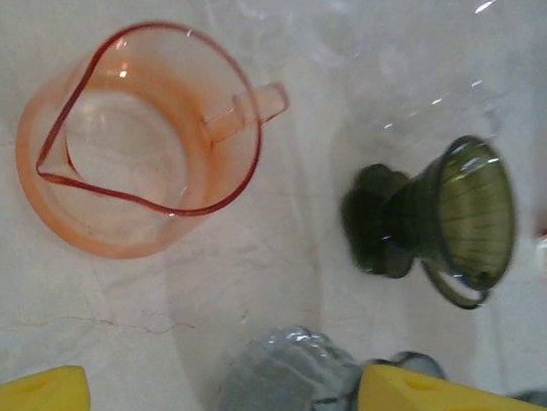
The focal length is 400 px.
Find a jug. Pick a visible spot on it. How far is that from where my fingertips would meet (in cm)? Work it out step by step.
Where the fingertips would meet: pixel (223, 386), depth ~ 9.3 cm
Jug: pixel (140, 140), depth ~ 23.1 cm
Forward = object depth - fingertip depth = 23.1 - 9.3 = 13.8 cm
Right of the fingertips ~ -4.8 cm
Down from the fingertips ~ -9.2 cm
Straight-line distance = sqrt(forward**2 + right**2 + down**2) = sqrt(13.8**2 + (-4.8)**2 + (-9.2)**2) = 17.3 cm
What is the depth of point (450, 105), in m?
0.408
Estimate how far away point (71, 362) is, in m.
0.205
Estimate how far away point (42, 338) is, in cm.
19.8
